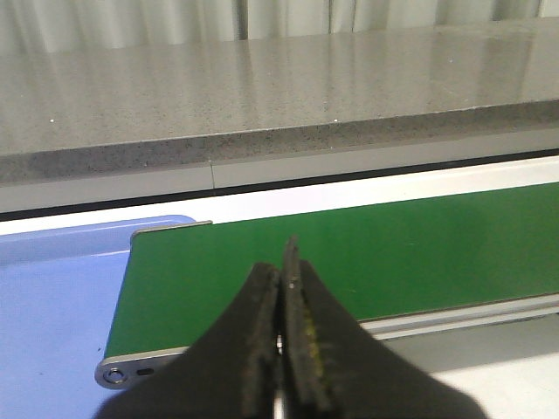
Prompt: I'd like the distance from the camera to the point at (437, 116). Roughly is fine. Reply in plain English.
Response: From the viewpoint of this photo, the point at (437, 116) is 593 millimeters away.

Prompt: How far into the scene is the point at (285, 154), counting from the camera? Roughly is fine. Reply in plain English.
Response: The image puts the point at (285, 154) at a depth of 587 millimeters.

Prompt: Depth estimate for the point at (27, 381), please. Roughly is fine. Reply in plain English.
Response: The image puts the point at (27, 381) at a depth of 354 millimeters.

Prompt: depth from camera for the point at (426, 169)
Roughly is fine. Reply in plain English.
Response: Along the camera's viewing axis, the point at (426, 169) is 642 millimeters out.

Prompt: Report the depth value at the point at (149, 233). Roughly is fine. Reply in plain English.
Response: The image puts the point at (149, 233) at a depth of 412 millimeters.

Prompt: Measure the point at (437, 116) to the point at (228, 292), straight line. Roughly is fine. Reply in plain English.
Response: The 3D distance between the point at (437, 116) and the point at (228, 292) comes to 403 millimeters.

